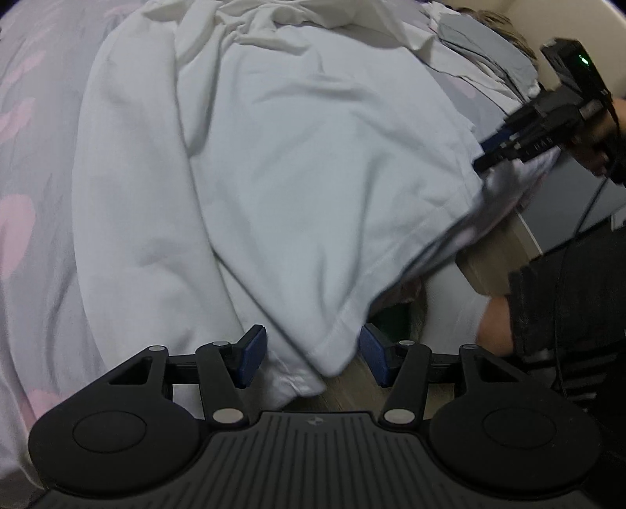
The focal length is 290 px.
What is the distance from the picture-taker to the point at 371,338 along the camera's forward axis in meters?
0.128

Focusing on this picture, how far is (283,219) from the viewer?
7.29 inches

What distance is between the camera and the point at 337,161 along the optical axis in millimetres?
216

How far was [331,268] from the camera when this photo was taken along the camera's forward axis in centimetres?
18.4

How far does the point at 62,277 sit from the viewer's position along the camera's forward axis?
12.7 cm

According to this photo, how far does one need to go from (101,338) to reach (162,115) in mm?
165

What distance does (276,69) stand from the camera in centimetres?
23.7

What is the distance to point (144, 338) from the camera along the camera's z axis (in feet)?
0.437

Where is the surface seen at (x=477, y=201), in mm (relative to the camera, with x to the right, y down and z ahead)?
(168, -62, 257)

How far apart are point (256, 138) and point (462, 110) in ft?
1.046

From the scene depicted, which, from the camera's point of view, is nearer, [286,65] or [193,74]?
[193,74]

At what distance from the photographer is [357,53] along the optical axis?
30.2cm

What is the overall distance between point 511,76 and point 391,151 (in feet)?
1.807

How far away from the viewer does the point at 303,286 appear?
173 millimetres

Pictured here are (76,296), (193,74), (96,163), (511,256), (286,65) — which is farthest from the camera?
(511,256)

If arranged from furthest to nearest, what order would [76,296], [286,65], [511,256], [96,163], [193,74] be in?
[511,256], [286,65], [193,74], [96,163], [76,296]

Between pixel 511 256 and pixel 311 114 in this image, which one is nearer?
pixel 311 114

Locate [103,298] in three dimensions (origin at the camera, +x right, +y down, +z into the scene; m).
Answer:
(-0.116, 0.020, 0.132)

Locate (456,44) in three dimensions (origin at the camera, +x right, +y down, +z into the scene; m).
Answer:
(0.333, -0.499, 0.464)

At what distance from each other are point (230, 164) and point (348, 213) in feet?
0.292

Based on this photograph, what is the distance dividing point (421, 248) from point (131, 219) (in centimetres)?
21.1

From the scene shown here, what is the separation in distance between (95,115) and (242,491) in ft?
0.868

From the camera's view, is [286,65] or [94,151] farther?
[286,65]
